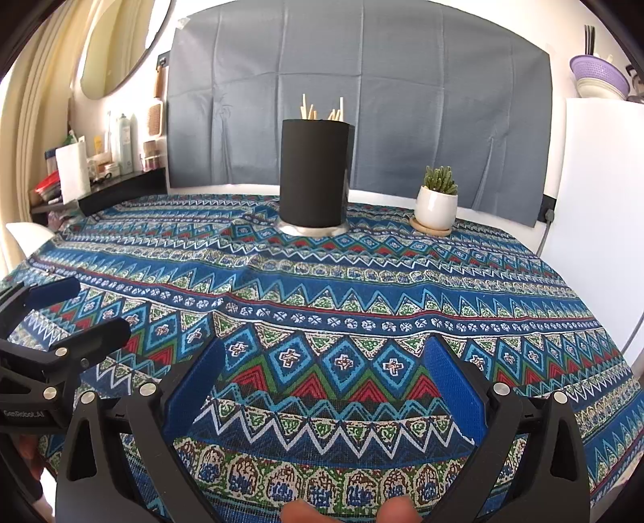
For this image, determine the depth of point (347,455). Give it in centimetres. Its depth is about 10.2 cm.
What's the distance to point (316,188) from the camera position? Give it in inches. I'd say 12.8 in.
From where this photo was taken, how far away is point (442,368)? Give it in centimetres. Around 8.9 cm.
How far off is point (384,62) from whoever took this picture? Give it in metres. The camera is 0.439 m from point (384,62).
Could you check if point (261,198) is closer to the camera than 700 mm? Yes
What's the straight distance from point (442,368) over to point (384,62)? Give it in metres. My estimate is 0.659 m.
